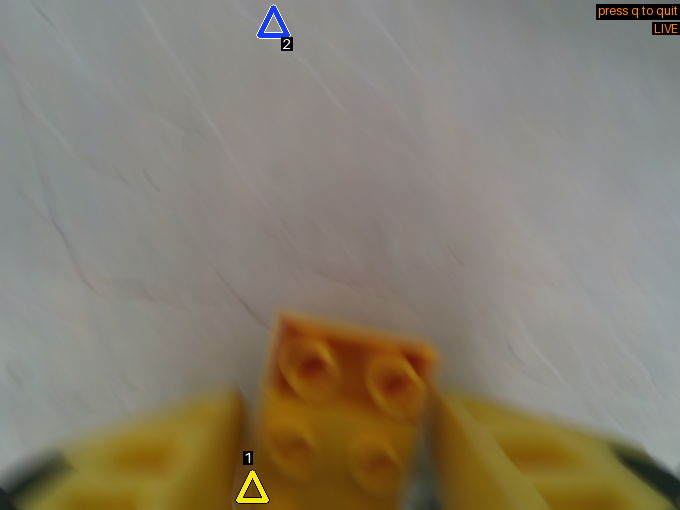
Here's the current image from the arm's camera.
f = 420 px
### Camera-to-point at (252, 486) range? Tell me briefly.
Roughly 3.3 inches.

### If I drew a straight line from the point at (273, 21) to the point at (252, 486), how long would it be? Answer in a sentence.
It comes to 3.9 inches.

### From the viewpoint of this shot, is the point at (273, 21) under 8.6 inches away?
Yes

